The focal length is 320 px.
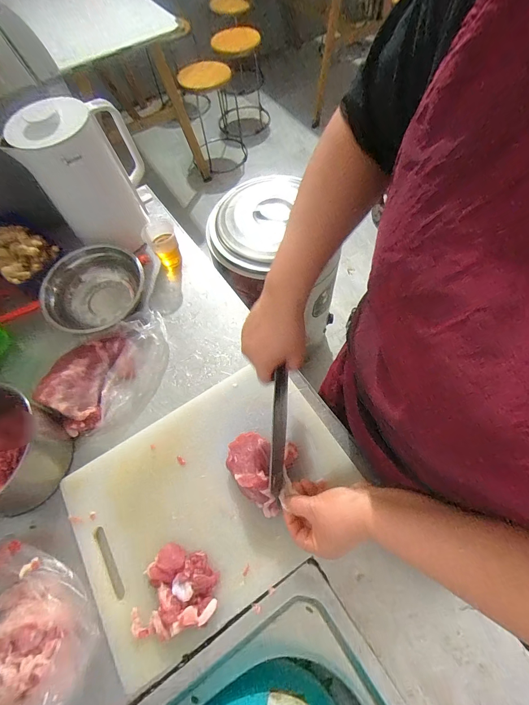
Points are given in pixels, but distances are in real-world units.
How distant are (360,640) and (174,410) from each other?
389 millimetres

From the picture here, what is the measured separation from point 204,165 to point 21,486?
216.6 cm

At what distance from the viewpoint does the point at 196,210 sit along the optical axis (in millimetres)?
1880

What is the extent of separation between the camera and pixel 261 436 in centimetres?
48.9

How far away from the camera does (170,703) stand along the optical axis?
384mm

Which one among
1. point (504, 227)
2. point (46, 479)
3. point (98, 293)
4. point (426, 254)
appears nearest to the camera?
point (504, 227)

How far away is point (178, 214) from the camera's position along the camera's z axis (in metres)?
1.821

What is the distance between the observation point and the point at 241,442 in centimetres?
47.4

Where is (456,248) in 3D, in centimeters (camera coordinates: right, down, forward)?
(10.3, -5.6, 17.3)

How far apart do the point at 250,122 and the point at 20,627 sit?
263.3 cm

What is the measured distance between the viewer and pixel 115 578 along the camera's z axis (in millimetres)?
433

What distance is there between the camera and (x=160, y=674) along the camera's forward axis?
0.388 meters

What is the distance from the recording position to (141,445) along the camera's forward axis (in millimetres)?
504

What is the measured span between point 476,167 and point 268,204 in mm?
850

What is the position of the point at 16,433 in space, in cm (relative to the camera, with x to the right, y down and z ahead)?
(-37.3, 12.2, 48.8)

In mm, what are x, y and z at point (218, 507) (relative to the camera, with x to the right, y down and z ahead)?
(-65, 219, 458)

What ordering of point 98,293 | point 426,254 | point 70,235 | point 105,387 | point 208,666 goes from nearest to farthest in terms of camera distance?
point 426,254
point 208,666
point 105,387
point 98,293
point 70,235

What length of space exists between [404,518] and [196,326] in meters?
0.448

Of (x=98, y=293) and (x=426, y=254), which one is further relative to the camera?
(x=98, y=293)

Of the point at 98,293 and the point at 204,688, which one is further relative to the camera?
the point at 98,293

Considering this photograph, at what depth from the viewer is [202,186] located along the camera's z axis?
2032 millimetres

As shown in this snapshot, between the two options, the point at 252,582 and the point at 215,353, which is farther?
the point at 215,353

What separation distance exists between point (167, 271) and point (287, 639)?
0.638 meters
